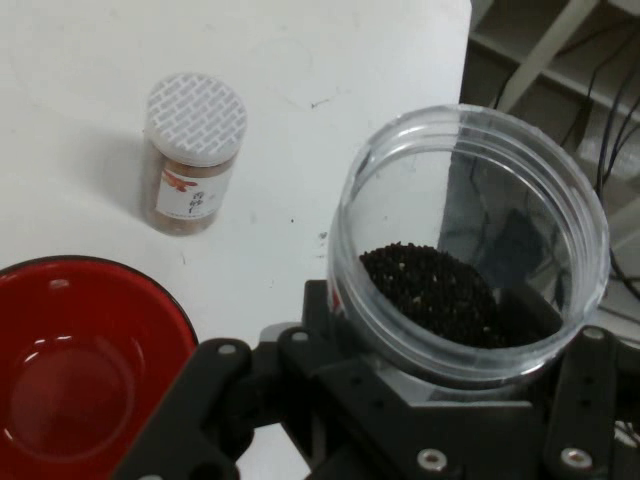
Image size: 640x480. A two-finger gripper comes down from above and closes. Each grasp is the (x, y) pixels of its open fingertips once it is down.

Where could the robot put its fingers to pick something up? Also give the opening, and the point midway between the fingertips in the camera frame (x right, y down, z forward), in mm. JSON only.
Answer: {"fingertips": [[128, 123], [254, 153]], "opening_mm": 86, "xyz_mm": [-88, -69, 418]}

